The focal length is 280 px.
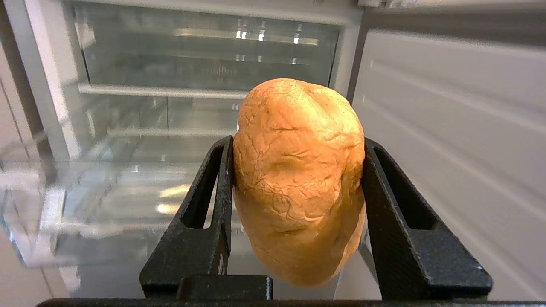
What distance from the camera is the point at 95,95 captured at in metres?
0.482

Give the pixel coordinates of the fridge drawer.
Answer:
[98,201]

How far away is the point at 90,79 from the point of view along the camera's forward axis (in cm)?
46.5
